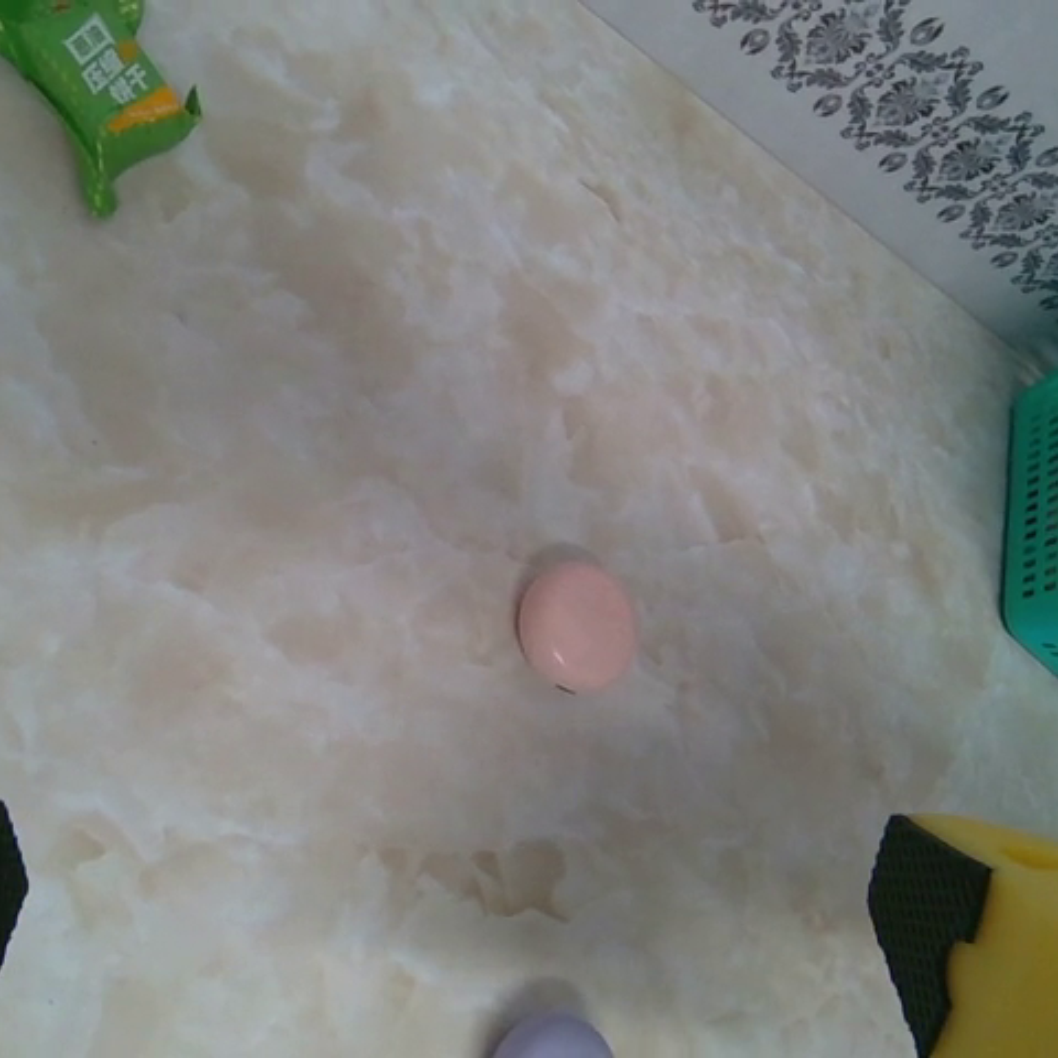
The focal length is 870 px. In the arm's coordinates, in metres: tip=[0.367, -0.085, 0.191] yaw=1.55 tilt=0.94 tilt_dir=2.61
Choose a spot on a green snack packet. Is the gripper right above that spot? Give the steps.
Green snack packet: pixel (73, 49)
Spot straight below the gripper: (84, 835)
Gap right in the picture ≈ -0.039 m
Gap up in the picture ≈ 0.232 m
Picture right, in the arm's axes = (cos(yaw), sin(yaw)) = (cos(1.55), sin(1.55)) = (0.021, 1.000)
Picture up, in the arm's axes = (-sin(yaw), cos(yaw)) = (-1.000, 0.021)
Move = gap right × picture right + gap up × picture up = -0.039 × (0.021, 1.000) + 0.232 × (-1.000, 0.021) = (-0.233, -0.034) m
Target = tip + move = (0.367, -0.085) + (-0.233, -0.034) = (0.134, -0.119) m
Length of the move = √((-0.233)² + (-0.034)²) = 0.235 m
Lined up (within 0.02 m)? 0.235 ≥ 0.02, so no
